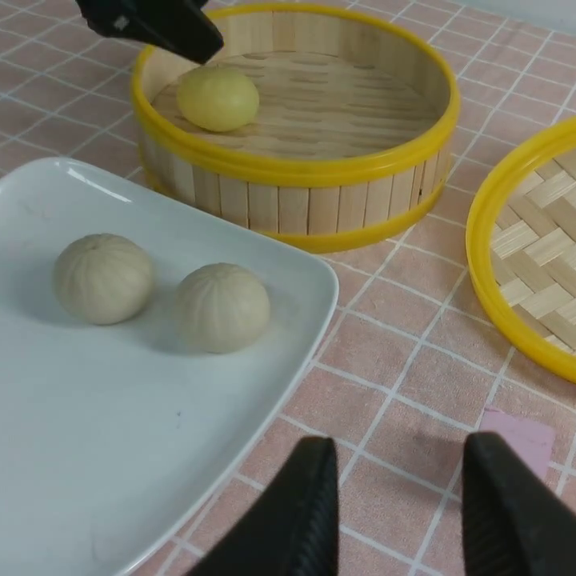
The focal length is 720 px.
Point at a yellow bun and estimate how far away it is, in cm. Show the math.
Location: (216, 93)
Edges: (177, 99), (258, 99)
Span in pixels = 258 - 177 = 81 px
True span ≈ 5.4 cm
Depth = focal length * true span / span in pixels = 720 * 5.4 / 81 = 48.0 cm
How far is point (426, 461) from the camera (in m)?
0.36
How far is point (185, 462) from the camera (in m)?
0.35
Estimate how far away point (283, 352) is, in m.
0.40
